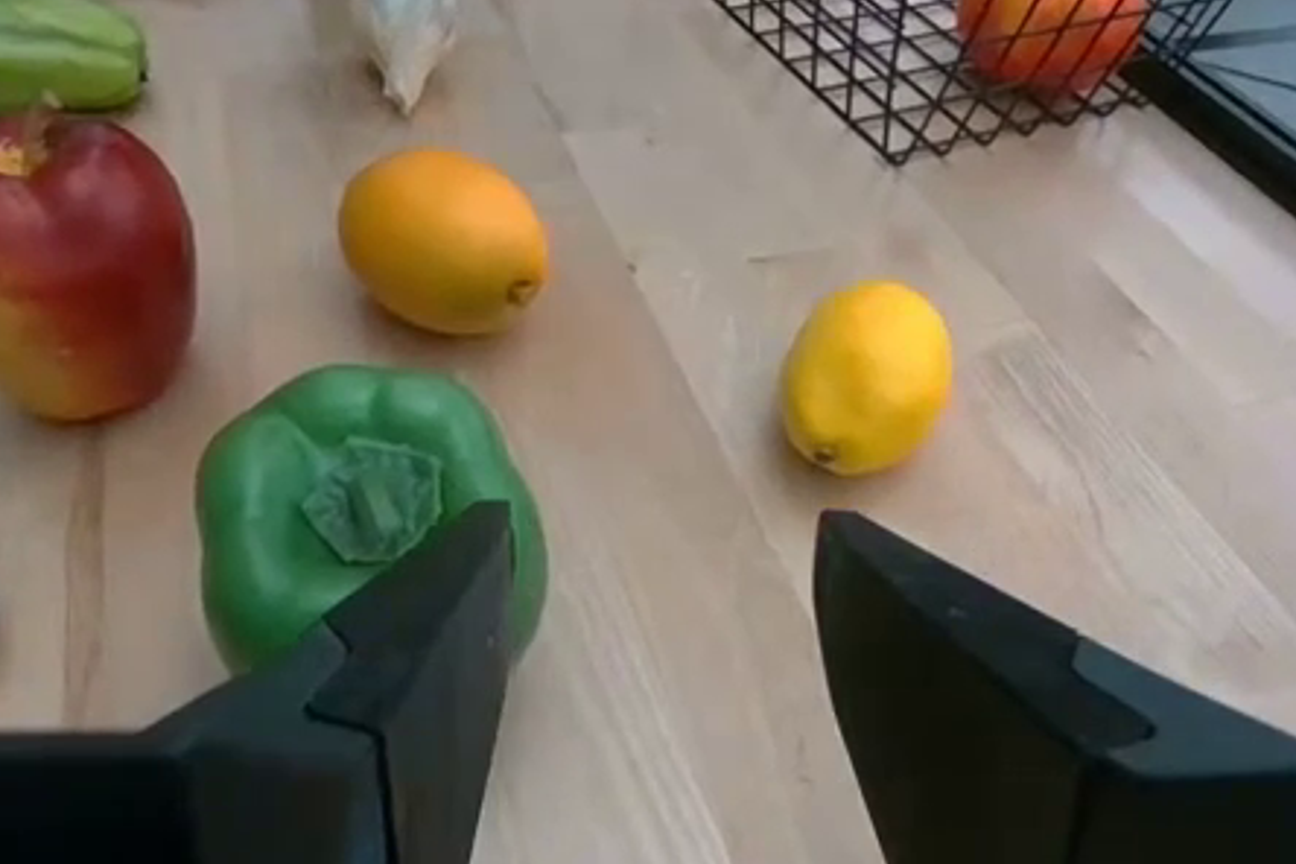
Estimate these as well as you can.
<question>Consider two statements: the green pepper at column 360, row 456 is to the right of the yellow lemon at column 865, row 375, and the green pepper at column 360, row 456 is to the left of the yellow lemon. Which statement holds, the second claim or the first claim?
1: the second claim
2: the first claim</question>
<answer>1</answer>
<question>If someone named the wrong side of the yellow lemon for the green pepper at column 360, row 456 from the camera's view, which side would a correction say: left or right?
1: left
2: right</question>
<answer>1</answer>
